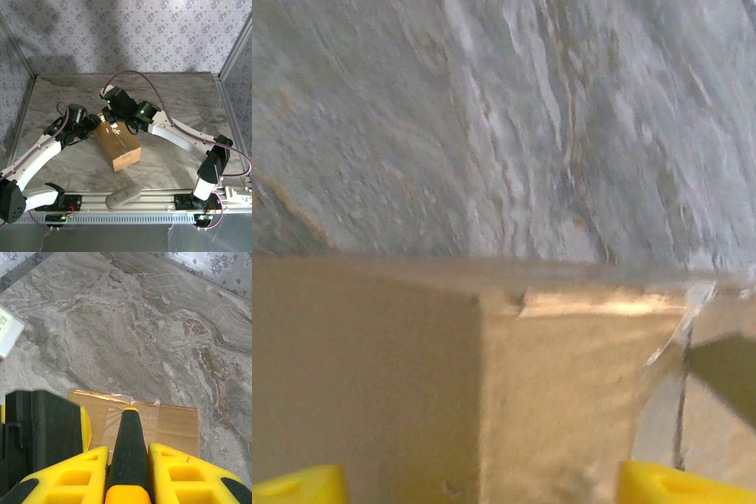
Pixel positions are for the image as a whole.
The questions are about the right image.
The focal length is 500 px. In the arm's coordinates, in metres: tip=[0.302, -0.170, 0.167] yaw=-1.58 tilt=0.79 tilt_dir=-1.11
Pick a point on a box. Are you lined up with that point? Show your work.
Box: pixel (351, 404)
Spot straight below the gripper: (478, 490)
Gap right in the picture ≈ -0.011 m
Gap up in the picture ≈ 0.013 m
Picture right, in the arm's axes = (cos(yaw), sin(yaw)) = (cos(-1.58), sin(-1.58)) = (-0.009, -1.000)
Picture up, in the arm's axes = (-sin(yaw), cos(yaw)) = (1.000, -0.009)
Move = gap right × picture right + gap up × picture up = -0.011 × (-0.009, -1.000) + 0.013 × (1.000, -0.009) = (0.013, 0.011) m
New position = tip + move = (0.302, -0.170) + (0.013, 0.011) = (0.315, -0.159) m
Distance to move = √(0.013² + 0.011²) = 0.017 m
Lined up (within 0.02 m)? 0.017 < 0.02, so yes
